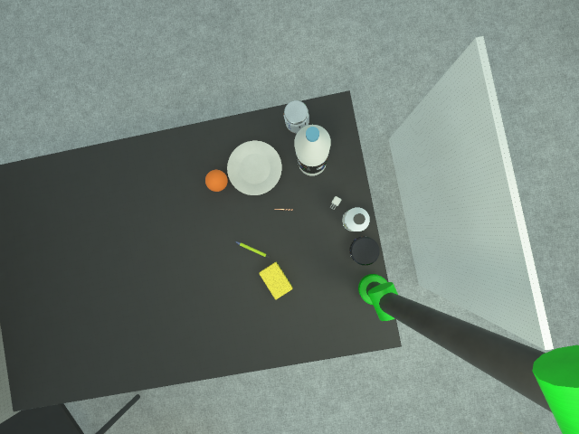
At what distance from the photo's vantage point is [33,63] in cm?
203.4

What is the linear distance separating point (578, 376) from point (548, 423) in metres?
2.09

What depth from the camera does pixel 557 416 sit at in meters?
0.29

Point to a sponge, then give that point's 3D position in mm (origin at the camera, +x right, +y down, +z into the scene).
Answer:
[276,280], at (-39, 192, 1018)

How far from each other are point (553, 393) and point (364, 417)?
1.82 meters

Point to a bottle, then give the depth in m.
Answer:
[355, 220], 0.897 m

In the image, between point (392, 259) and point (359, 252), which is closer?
point (359, 252)

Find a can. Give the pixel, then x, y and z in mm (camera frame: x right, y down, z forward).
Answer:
(364, 250), at (219, 100, 995)

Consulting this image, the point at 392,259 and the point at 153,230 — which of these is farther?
the point at 392,259

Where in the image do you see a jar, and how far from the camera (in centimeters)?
(296, 116), 95.9 centimeters

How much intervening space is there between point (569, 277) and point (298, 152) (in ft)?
5.97

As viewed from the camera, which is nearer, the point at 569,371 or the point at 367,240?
the point at 569,371

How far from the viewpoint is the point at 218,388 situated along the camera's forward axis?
1.89 m

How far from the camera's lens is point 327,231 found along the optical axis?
103.9cm

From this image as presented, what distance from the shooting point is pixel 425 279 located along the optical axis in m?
1.70

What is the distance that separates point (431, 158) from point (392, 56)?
0.88 metres

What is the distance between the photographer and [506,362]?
37.1 cm

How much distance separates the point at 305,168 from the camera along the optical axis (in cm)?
94.9

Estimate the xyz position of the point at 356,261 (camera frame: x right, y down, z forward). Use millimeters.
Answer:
(198, 132, 996)

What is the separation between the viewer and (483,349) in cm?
41.2

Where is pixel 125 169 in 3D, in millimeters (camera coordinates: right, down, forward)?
(-527, -152, 1087)
